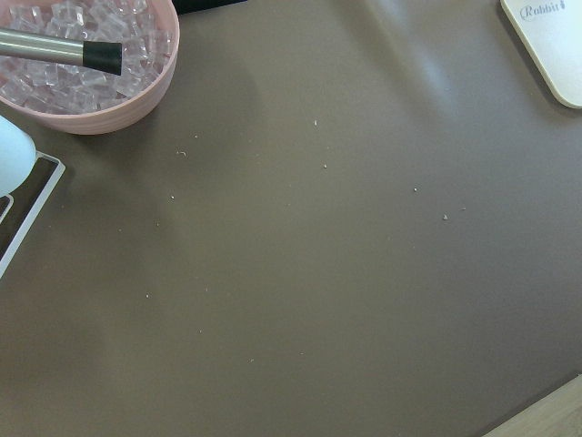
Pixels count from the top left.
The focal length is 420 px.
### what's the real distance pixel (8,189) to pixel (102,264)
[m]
It's about 0.110 m.

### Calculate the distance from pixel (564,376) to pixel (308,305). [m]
Around 0.292 m.

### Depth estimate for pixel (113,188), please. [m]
Depth: 0.458 m.

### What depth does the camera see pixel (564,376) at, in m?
Its depth is about 0.461 m.

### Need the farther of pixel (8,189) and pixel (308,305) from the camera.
Pixel (308,305) sits farther back.

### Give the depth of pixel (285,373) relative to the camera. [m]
It's roughly 0.424 m from the lens.

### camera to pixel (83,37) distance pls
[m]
It's 0.449 m away.

